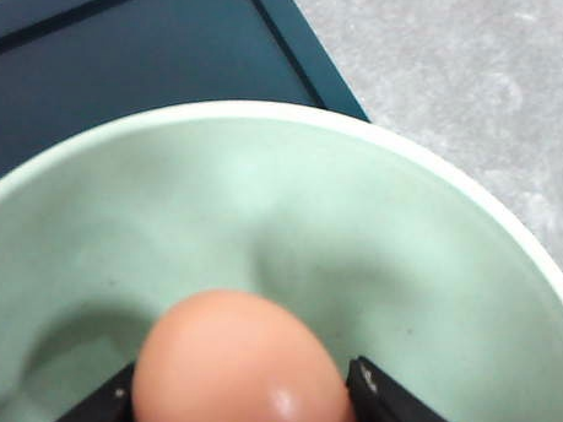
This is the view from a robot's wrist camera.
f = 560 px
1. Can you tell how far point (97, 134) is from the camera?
104 mm
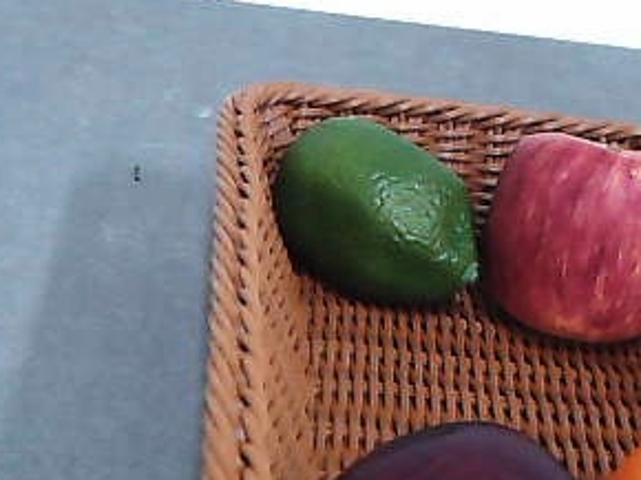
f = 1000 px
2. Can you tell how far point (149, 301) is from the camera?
373 mm
